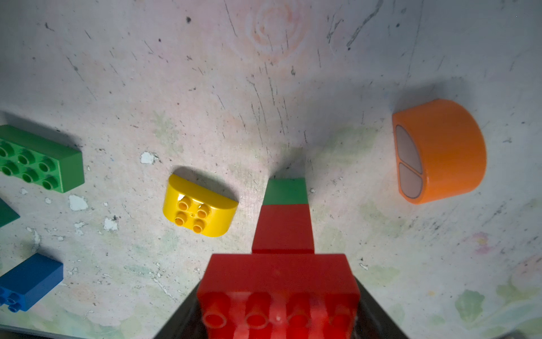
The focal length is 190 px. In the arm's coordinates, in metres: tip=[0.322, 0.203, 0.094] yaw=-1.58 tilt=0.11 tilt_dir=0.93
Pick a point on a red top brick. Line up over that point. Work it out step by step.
Red top brick: pixel (279, 278)
Spot straight below the gripper: (282, 196)
Offset right in the picture ≈ 0.003 m
Offset up in the picture ≈ 0.027 m, ignoring height (the point only appears below the landing spot because of the viewpoint)
Picture right, in the arm's axes = (cos(yaw), sin(yaw)) = (cos(-1.58), sin(-1.58)) = (-0.009, -1.000)
Picture up, in the arm's axes = (-sin(yaw), cos(yaw)) = (1.000, -0.009)
Move = offset right × picture right + offset up × picture up = 0.003 × (-0.009, -1.000) + 0.027 × (1.000, -0.009) = (0.027, -0.003) m
Goal = tip + move = (0.322, 0.203) + (0.027, -0.003) = (0.349, 0.200) m
Length of the move = √(0.027² + (-0.003)²) = 0.027 m
Lined up before the move (within 0.02 m)? 0.027 ≥ 0.02, so no
